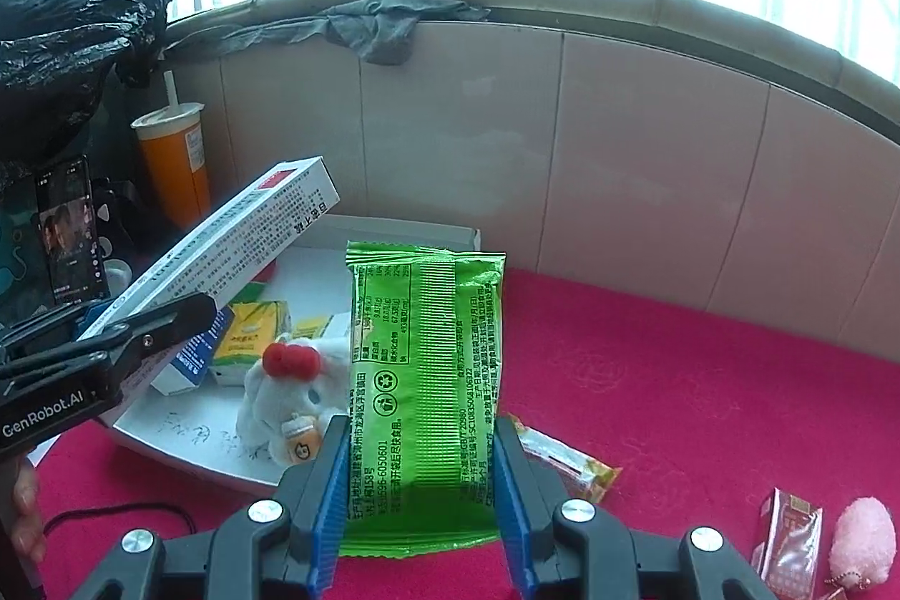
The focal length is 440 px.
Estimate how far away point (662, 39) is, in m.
0.303
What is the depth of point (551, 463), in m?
0.252
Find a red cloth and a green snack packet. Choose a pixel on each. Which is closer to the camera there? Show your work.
Red cloth: pixel (712, 401), depth ≈ 30.9 cm
Green snack packet: pixel (426, 372), depth ≈ 11.8 cm
Compare the depths: 11.8 < 30.9
Closer: green snack packet
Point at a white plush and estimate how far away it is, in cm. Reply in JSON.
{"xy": [290, 394], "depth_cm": 23.9}
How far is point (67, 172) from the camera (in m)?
0.327
